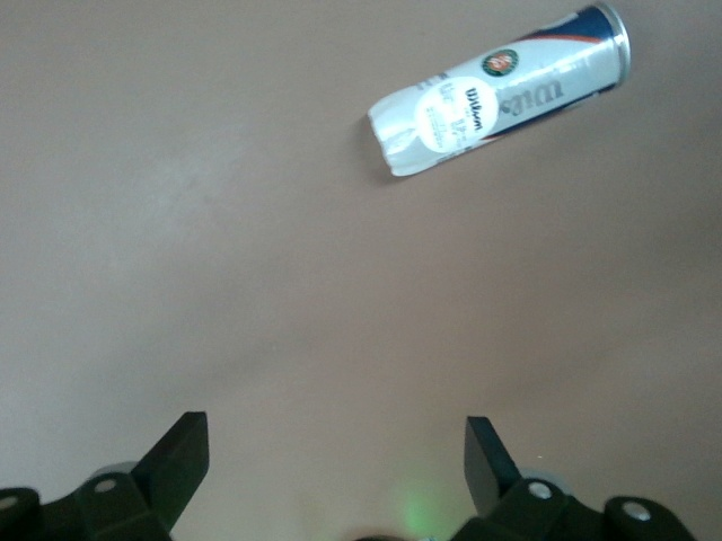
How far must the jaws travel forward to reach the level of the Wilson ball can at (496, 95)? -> Around 21.9 cm to go.
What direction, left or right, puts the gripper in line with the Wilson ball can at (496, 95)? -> My answer: right.
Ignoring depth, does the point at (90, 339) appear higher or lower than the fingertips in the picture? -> The point at (90, 339) is higher in the picture.
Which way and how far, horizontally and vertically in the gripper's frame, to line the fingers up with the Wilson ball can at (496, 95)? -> Go 12.1 cm to the right and 19.5 cm up.
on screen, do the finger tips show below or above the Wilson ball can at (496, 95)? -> The finger tips appear below the Wilson ball can at (496, 95) in the 2D image.
